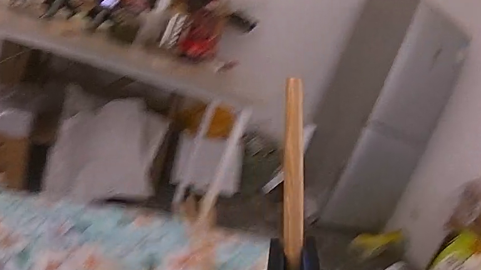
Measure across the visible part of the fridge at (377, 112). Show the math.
True size ≈ 80.4 cm
Edge pixels: (325, 90), (431, 135)
Apparent size = √((431 − 325)² + (135 − 90)²) = 115 px
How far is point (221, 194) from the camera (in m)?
2.00
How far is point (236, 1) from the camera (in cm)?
196.2
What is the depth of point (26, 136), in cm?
94.0
